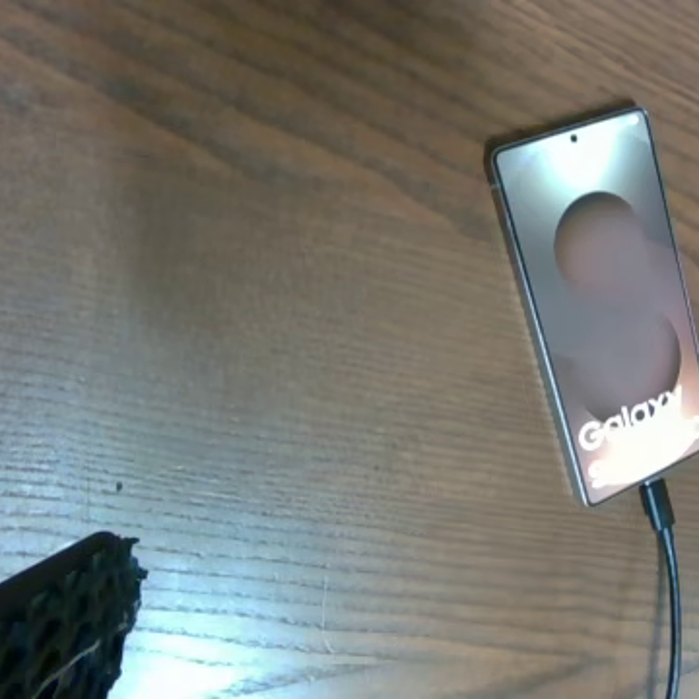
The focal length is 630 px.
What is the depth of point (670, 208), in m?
0.291
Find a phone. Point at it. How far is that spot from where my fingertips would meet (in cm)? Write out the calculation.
Where the fingertips would meet: at (427, 573), depth ≈ 9.5 cm
Phone: at (573, 175), depth ≈ 25.9 cm
Forward = object depth - fingertip depth = 25.9 - 9.5 = 16.4 cm
Right of the fingertips ≈ 5.9 cm
Down from the fingertips ≈ -10.6 cm
Straight-line distance = √(forward² + right² + down²) = √(16.4² + 5.9² + (-10.6)²) = 20.4 cm
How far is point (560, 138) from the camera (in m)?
0.255
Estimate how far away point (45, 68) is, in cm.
19.5
